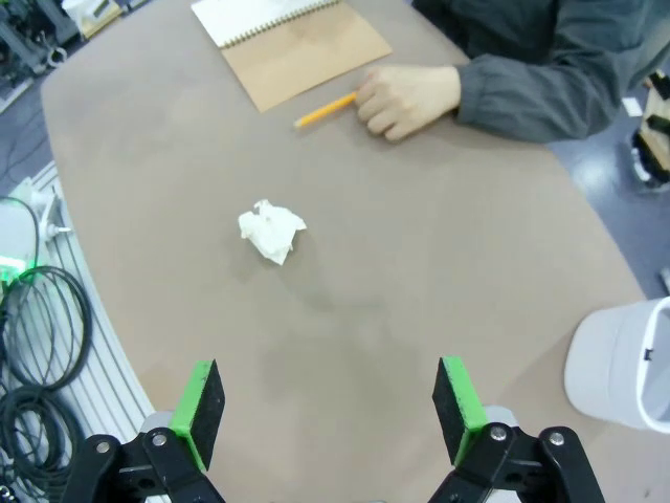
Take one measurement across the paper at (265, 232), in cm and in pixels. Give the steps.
Actual size ≈ 5.0 cm
Edge pixels: (256, 246), (282, 208)
Size in pixels = √((282 − 256)² + (246 − 208)²) = 46 px
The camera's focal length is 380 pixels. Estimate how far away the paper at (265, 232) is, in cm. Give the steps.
Depth = focal length × actual size ÷ size in pixels = 380 × 5.0 ÷ 46 = 41.3 cm
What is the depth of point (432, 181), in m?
0.43
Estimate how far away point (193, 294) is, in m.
0.41
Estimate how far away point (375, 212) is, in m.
0.43
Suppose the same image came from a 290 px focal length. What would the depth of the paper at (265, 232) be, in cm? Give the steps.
Depth = focal length × actual size ÷ size in pixels = 290 × 5.0 ÷ 46 = 31.5 cm
